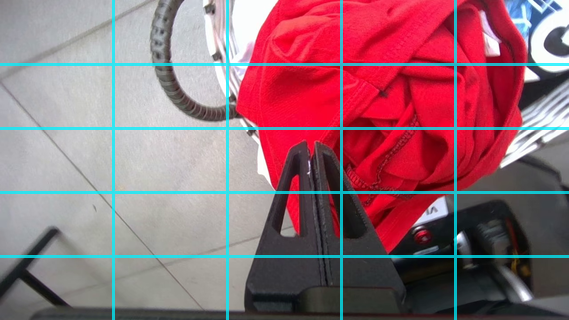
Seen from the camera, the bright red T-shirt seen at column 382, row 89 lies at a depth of 177mm.
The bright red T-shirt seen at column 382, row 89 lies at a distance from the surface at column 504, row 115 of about 98mm.
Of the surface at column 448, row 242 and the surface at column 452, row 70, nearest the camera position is the surface at column 452, row 70.
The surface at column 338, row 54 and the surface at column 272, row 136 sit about 77mm from each other.
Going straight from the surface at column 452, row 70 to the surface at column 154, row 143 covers 665mm.
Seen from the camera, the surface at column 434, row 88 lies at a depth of 175mm.
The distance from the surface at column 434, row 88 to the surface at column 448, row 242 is 460mm.
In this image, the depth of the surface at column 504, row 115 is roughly 202mm.
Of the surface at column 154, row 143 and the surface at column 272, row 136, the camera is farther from the surface at column 154, row 143.
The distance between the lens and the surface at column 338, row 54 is 179mm.
